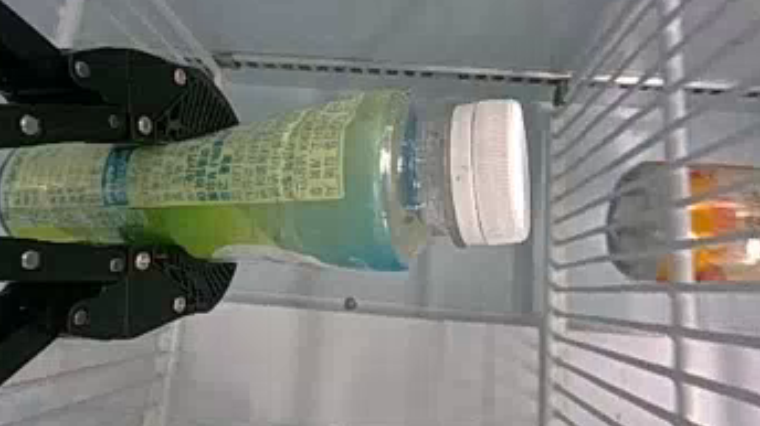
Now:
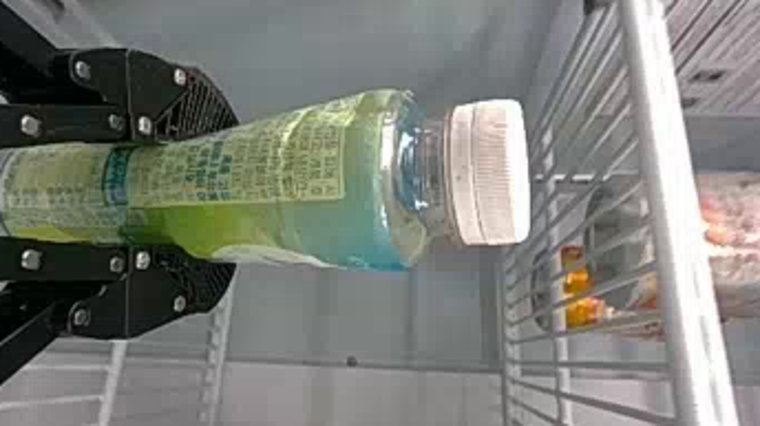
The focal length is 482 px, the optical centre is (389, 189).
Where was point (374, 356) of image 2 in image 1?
[378, 298]
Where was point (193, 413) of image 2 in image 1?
[147, 361]
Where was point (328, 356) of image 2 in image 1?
[322, 295]
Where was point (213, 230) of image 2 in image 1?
moved
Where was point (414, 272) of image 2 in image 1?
hidden
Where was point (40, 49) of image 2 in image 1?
on the gripper
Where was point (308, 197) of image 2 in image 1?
moved
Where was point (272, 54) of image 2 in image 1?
out of view
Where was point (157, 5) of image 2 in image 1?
out of view
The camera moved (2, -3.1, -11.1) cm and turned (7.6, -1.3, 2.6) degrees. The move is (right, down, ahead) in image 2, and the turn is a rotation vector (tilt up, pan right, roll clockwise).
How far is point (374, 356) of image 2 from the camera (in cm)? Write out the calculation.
In image 1: (378, 298)
Lens distortion: small
With the camera's turn undone = (378, 298) rotated by (-7.6, 1.3, -2.6) degrees = (395, 368)
Shift in x = 395 - 374 = 21 px
Pixels from centre = 395 - 389 = 6 px
Depth = (focal length * move right - pixels from centre * move ahead) / shift = (482 * 2 - 6 * (-11.1)) / 21 = (964 - (-66.6)) / 21 = 1030.6 / 21 = 49.1 cm
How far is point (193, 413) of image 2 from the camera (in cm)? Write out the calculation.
In image 1: (147, 361)
Lens distortion: small
With the camera's turn undone = (147, 361) rotated by (-7.6, 1.3, -2.6) degrees = (156, 446)
Shift in x = 156 - 193 = -37 px
Pixels from centre = 156 - 389 = -233 px
Depth = (focal length * move right - pixels from centre * move ahead) / shift = (482 * 2 - (-233) * (-11.1)) / (-37) = (964 - 2586.3) / (-37) = -1622.3 / (-37) = 43.8 cm
